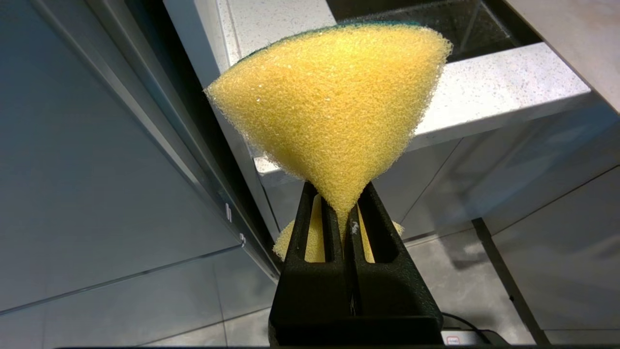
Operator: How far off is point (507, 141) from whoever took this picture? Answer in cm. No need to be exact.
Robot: approximately 51 cm
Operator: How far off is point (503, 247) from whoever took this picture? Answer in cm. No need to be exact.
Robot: approximately 104 cm
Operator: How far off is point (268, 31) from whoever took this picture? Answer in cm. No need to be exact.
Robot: approximately 47 cm
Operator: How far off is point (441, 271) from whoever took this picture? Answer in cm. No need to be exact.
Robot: approximately 115 cm
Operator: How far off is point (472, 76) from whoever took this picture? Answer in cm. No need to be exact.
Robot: approximately 44 cm
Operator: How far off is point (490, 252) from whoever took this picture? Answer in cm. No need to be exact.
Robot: approximately 112 cm
